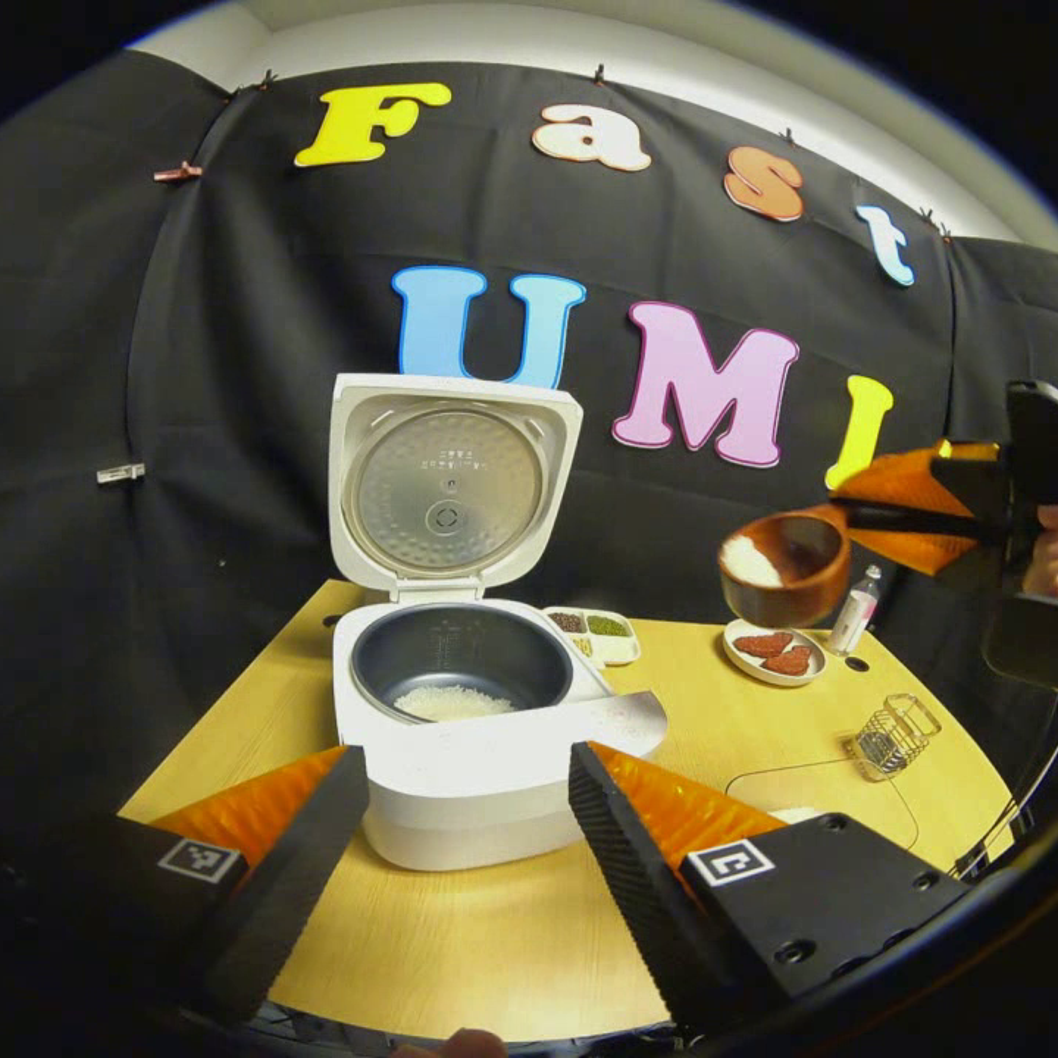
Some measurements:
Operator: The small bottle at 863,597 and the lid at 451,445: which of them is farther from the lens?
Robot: small bottle
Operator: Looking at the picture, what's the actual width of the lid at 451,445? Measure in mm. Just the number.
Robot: 233
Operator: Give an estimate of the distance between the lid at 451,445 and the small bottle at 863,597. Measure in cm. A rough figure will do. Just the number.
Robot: 77
